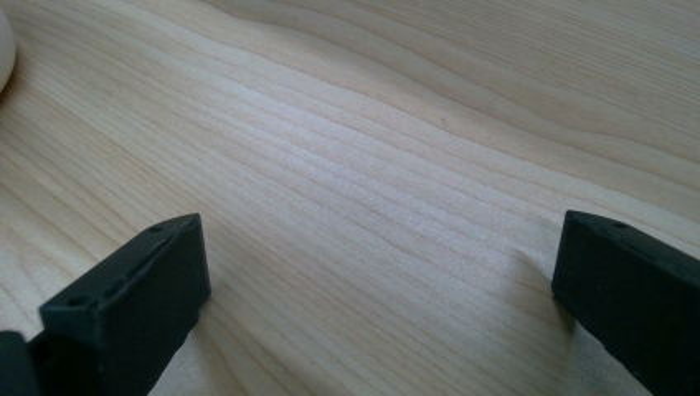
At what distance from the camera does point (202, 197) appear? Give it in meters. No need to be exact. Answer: 0.11
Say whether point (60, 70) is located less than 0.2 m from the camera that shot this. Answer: Yes
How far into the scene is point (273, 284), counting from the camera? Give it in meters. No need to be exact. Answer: 0.10
